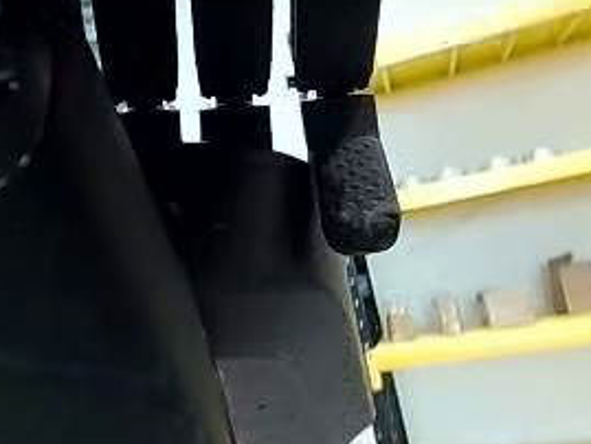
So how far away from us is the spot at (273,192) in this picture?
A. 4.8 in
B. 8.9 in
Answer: A
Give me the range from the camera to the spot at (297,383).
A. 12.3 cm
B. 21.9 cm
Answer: A
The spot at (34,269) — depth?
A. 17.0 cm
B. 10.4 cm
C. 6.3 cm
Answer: C
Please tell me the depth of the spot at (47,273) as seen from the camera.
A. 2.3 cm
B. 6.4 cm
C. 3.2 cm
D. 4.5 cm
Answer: B
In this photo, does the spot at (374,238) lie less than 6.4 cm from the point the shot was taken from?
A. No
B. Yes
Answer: A
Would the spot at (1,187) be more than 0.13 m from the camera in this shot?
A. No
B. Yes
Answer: A
